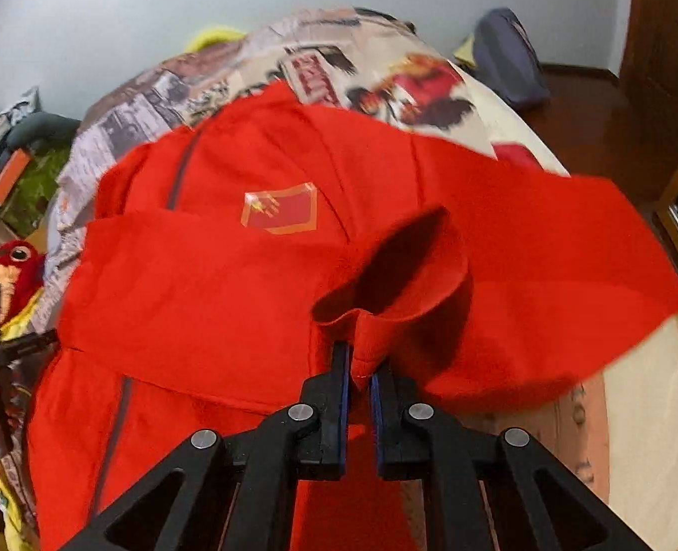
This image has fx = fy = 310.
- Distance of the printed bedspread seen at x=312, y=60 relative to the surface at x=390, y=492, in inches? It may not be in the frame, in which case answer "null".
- 18.5 inches.
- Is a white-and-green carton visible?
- No.
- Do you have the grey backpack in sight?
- Yes.
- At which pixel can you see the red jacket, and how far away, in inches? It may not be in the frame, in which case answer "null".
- x=243, y=295, 7.5 inches
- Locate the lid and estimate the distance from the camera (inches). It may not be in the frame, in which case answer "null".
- null
